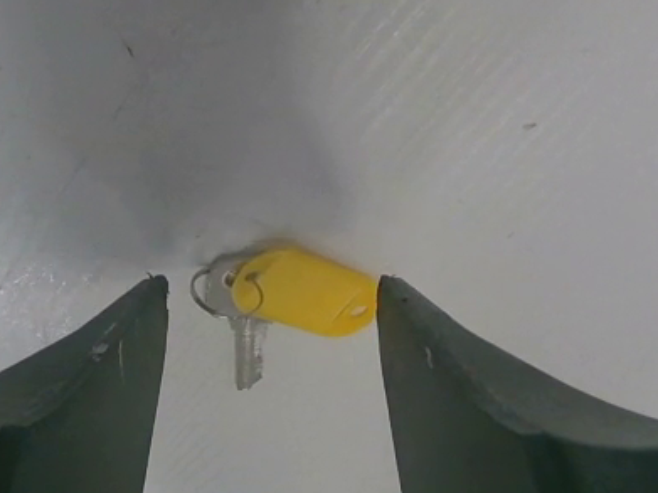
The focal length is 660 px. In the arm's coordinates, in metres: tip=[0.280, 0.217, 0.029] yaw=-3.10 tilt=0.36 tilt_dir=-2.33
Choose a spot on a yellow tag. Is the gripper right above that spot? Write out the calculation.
Yellow tag: at (291, 286)
Where the gripper would land: (252, 241)
Error right in the picture ≈ 0.008 m
Error up in the picture ≈ -0.013 m
Picture right, in the arm's axes = (cos(yaw), sin(yaw)) = (cos(-3.10), sin(-3.10)) = (-0.999, -0.042)
Picture up, in the arm's axes = (-sin(yaw), cos(yaw)) = (0.042, -0.999)
Move = error right × picture right + error up × picture up = 0.008 × (-0.999, -0.042) + (-0.013) × (0.042, -0.999) = (-0.009, 0.013) m
Target = tip + move = (0.280, 0.217) + (-0.009, 0.013) = (0.271, 0.230) m
Length of the move = √((-0.009)² + 0.013²) = 0.016 m
Lined up (within 0.02 m)? 0.016 < 0.02, so yes
